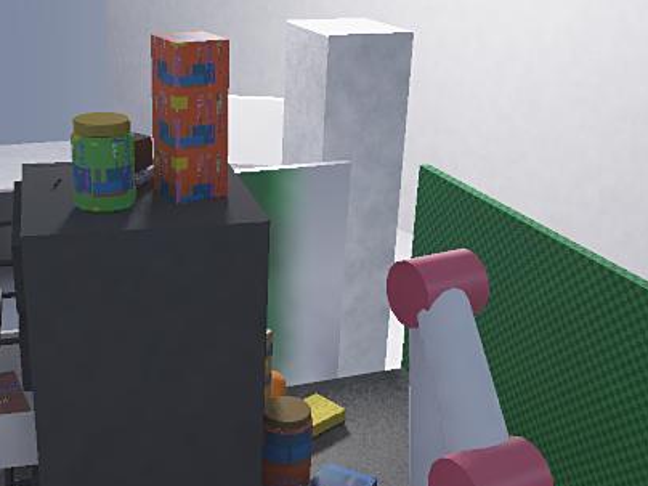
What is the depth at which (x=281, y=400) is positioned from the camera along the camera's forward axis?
1.434 meters

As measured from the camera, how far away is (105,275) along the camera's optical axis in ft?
3.280

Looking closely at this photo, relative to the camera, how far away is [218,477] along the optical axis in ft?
3.756

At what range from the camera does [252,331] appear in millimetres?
1083

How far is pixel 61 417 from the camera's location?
41.25 inches

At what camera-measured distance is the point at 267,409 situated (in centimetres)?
140.4

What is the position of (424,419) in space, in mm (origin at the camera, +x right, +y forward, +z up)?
(119, 1091, -211)

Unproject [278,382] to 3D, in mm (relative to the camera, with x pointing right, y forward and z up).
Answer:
(-84, 1646, -256)

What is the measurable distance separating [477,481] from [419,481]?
27.9 cm

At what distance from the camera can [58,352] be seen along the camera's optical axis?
1.016 metres

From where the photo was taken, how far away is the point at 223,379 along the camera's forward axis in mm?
1095

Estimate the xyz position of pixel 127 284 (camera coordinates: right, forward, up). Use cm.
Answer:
(-22.4, 101.2, -4.8)

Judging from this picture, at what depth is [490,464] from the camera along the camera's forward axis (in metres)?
0.866

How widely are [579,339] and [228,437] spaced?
21.16 inches
